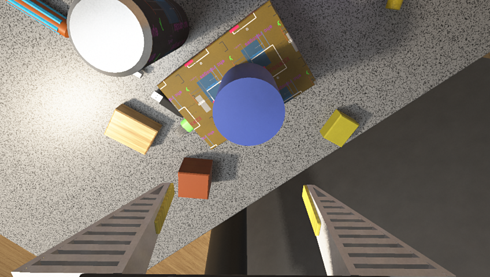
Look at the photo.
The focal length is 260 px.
sideways move to the block @ (195, 178) - left 57 mm
the block @ (338, 128) from gripper fingertips - 224 mm
left or right from the gripper to the block @ (132, 128) - left
fingertips to the cylinder @ (248, 105) - right 7 mm, up 15 mm, forward 82 mm
gripper-closest of the can @ (125, 33) and the plug @ (183, 128) - the can
claw tip to the box @ (229, 52) distance - 148 mm
the plug @ (166, 103) lateral side relative to the gripper - left
the surface at (253, 187) left or right of hand - right
